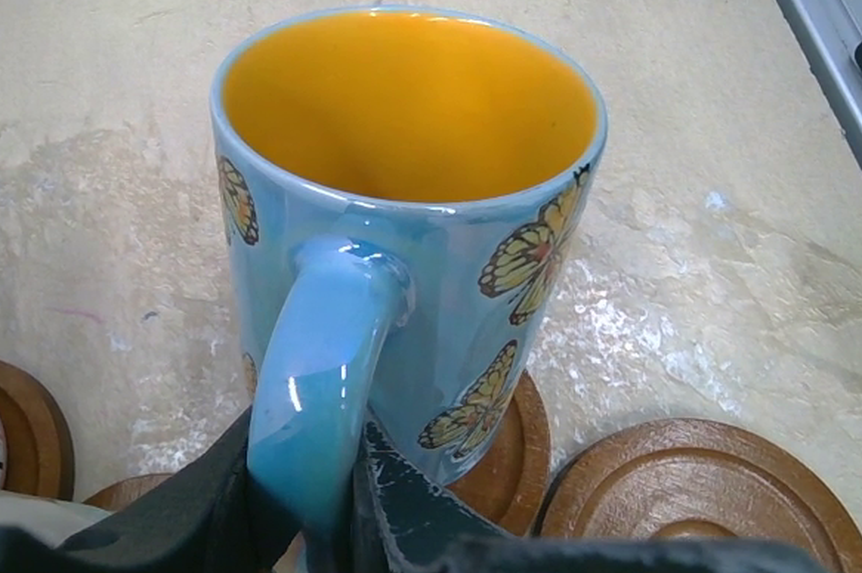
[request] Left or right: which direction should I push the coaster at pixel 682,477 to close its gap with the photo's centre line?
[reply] left
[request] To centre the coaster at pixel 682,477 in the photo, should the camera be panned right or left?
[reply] right
